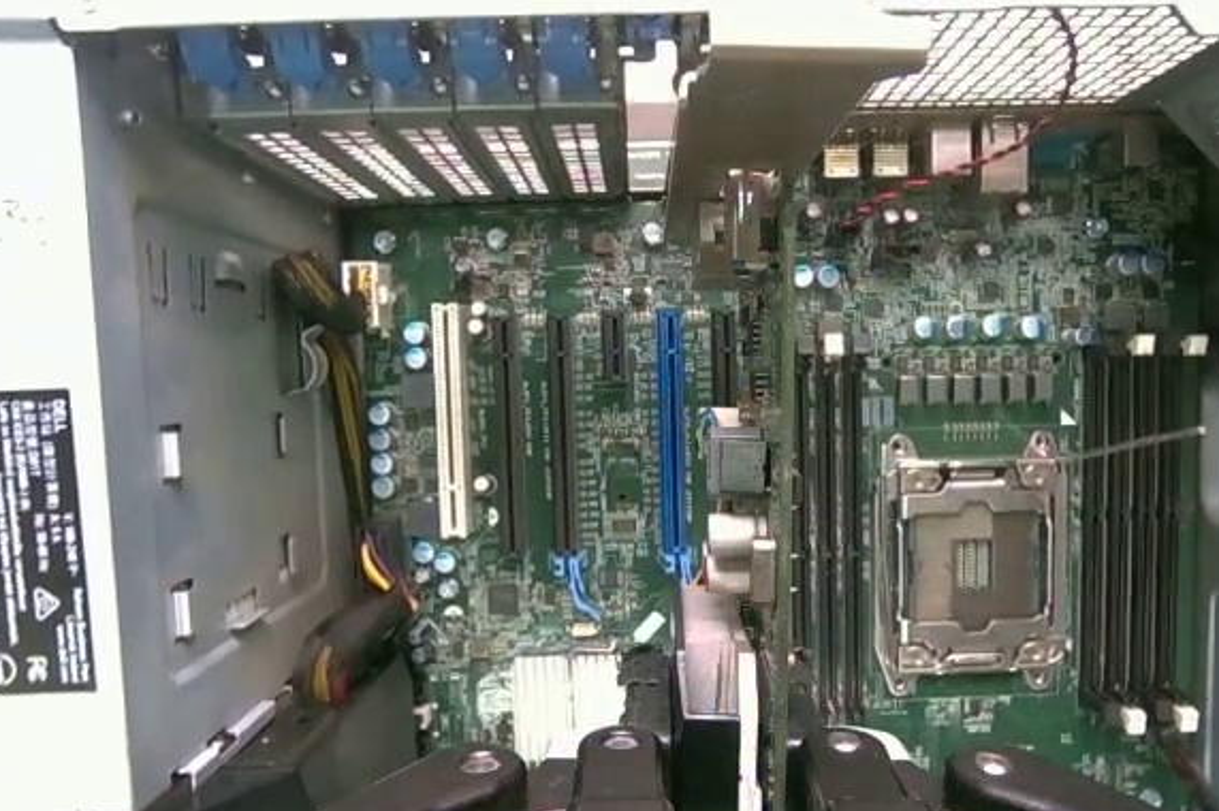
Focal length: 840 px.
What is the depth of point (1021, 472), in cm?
32.1
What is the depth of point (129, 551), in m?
0.182
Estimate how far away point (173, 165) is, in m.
0.203
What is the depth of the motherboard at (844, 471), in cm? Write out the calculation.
Actual size ≈ 31.7 cm
Edges: (372, 471), (1194, 471)
Apparent size = 1194 − 372 = 822 px
Depth = focal length × actual size / apparent size = 840 × 31.7 / 822 = 32.4 cm
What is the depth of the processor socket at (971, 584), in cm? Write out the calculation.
Actual size ≈ 8.4 cm
Edges: (971, 459), (971, 673)
Apparent size = 673 − 459 = 214 px
Depth = focal length × actual size / apparent size = 840 × 8.4 / 214 = 33.0 cm
